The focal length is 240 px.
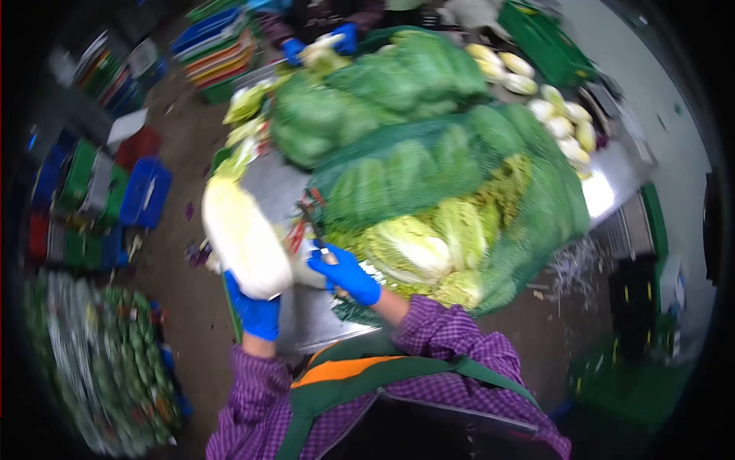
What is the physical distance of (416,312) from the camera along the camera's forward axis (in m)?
0.348

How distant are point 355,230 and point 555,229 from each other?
47.5cm

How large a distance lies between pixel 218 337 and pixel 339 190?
1.427 meters

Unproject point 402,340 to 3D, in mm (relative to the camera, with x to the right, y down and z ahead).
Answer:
(62, 183, 346)

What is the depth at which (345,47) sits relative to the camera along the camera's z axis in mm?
647

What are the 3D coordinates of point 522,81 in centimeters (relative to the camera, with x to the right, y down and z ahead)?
(67.9, -62.2, 69.0)

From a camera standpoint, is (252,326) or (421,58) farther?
(421,58)

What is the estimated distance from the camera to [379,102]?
0.569m

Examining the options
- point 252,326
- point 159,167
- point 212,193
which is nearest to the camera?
point 212,193

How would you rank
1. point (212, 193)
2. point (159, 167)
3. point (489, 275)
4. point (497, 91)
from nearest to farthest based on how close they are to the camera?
point (212, 193) → point (489, 275) → point (497, 91) → point (159, 167)

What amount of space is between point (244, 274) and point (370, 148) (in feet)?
1.313

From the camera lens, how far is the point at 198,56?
1.281 m

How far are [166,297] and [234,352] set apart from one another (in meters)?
1.870

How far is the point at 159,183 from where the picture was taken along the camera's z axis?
134.0 cm

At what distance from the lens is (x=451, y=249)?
0.510 meters

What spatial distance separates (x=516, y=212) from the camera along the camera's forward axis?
1.464ft

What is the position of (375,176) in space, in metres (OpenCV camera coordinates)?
(0.027, -0.126, 0.578)

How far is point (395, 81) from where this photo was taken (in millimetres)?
552

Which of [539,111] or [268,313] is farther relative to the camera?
[539,111]

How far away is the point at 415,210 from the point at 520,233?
0.240 meters

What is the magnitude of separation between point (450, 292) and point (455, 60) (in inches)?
25.25

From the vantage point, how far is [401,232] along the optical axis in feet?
1.690

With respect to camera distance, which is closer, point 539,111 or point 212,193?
point 212,193
